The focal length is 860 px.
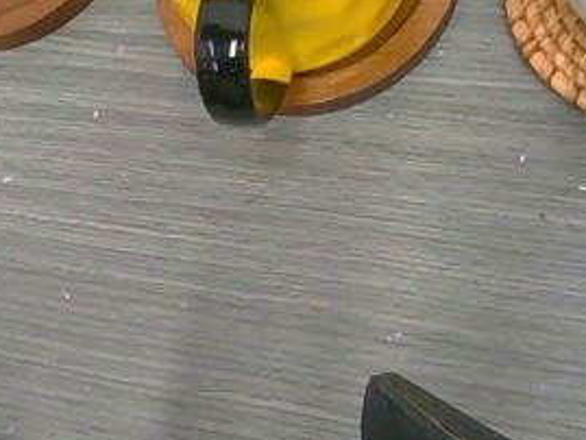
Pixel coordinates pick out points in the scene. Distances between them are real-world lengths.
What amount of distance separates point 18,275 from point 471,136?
0.551 ft

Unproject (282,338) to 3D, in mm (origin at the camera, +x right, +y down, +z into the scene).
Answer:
(-4, 40, 291)

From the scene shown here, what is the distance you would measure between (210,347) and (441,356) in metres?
0.08

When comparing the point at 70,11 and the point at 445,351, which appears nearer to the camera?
the point at 445,351

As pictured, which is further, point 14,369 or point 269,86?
point 14,369

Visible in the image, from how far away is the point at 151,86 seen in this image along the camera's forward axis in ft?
1.06

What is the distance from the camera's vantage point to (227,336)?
0.29m

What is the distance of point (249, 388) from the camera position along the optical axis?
28.7 centimetres

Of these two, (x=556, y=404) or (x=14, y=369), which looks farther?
(x=14, y=369)

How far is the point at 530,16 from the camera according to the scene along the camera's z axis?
0.30m

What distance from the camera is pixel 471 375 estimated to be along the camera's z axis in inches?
11.02

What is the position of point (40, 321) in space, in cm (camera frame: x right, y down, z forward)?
(-9.3, 3.7, 30.4)

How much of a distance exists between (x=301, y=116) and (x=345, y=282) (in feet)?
0.20

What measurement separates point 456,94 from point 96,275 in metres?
0.14

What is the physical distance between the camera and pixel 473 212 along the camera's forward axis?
0.29 meters

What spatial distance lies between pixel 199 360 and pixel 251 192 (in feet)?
0.20

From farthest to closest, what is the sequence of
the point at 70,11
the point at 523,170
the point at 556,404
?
the point at 70,11
the point at 523,170
the point at 556,404

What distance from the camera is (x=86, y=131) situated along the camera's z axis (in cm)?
32.2

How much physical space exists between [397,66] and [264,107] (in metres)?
0.06

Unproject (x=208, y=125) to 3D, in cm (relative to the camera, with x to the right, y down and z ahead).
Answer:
(-3.2, -3.4, 31.5)

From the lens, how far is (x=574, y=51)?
0.978ft

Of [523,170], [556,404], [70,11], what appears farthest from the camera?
[70,11]

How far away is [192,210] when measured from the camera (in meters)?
0.31
